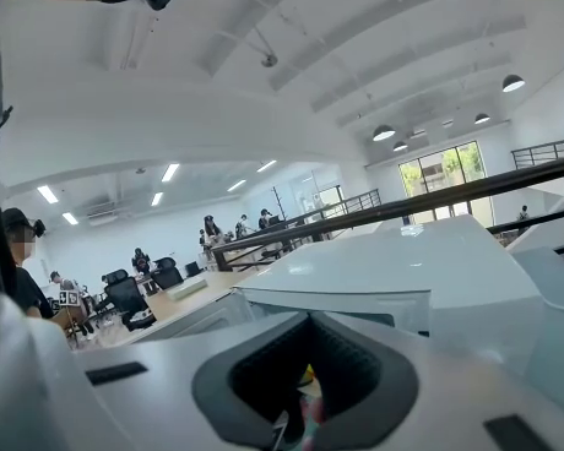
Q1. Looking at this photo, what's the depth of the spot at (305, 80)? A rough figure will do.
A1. 3.23 metres.

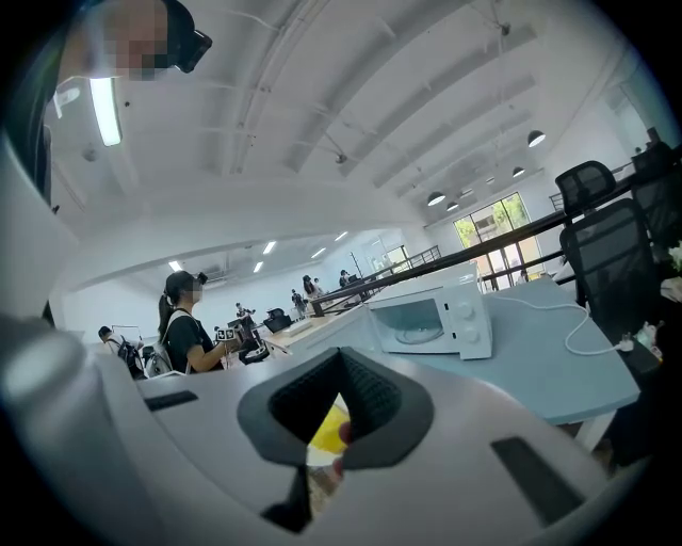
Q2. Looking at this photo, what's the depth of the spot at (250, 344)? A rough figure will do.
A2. 2.68 metres.

